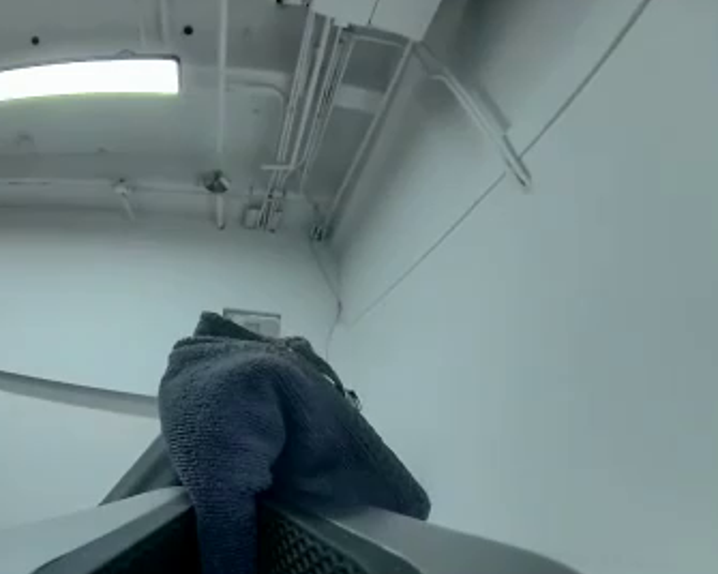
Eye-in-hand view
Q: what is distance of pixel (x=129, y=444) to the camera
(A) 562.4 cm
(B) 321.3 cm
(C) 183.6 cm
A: C
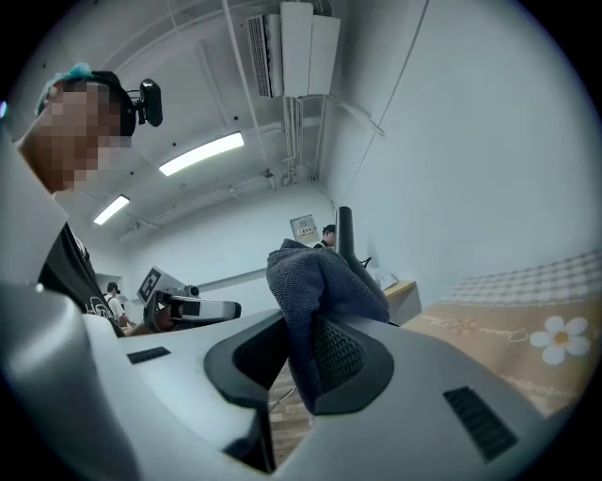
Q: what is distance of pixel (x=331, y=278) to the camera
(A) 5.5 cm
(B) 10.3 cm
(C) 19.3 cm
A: B
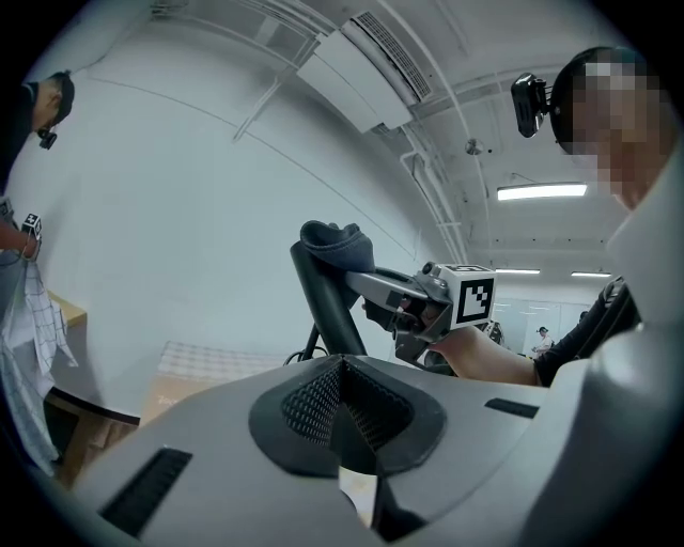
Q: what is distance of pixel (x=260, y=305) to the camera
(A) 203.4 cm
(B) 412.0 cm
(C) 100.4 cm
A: C
